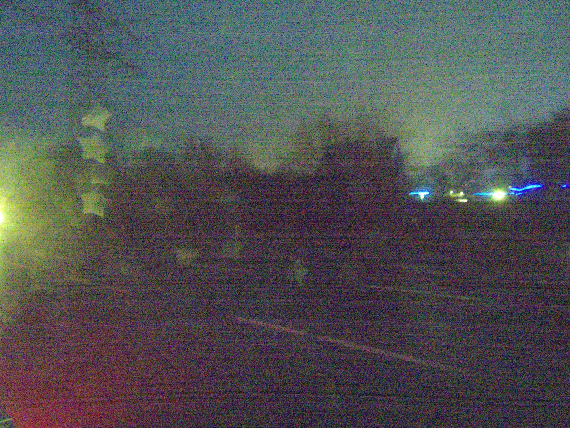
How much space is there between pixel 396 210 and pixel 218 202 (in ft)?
51.5

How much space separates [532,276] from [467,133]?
1753 cm

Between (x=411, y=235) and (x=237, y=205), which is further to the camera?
(x=237, y=205)

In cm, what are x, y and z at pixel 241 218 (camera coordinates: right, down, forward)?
(-380, 36, 3036)

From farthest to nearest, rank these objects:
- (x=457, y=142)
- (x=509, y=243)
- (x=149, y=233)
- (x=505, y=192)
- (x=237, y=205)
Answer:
(x=149, y=233) → (x=237, y=205) → (x=457, y=142) → (x=505, y=192) → (x=509, y=243)

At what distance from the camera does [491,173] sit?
2066 centimetres

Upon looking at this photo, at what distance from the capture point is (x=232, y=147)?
30302 mm

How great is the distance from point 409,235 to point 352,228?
3700 millimetres

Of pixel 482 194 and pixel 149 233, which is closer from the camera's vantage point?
pixel 482 194

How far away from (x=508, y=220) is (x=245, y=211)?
1845cm

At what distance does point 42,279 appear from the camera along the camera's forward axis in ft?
29.2

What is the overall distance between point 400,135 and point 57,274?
20735 mm

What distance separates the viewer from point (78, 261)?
1287cm

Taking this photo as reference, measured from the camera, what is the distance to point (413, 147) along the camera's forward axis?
23.7 metres

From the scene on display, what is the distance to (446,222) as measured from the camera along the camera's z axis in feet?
68.7

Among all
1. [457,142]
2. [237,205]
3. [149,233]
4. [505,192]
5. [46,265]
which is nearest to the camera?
[46,265]

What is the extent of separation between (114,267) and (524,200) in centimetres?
2203

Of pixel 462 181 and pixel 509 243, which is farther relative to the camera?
pixel 462 181

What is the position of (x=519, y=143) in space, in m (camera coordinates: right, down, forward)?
(13.06, -3.86, 21.02)

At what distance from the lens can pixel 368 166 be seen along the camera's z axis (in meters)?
24.1

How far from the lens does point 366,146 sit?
24.9m

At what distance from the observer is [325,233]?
82.2 feet

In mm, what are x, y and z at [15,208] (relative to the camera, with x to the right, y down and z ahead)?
(-49785, -1069, 61857)
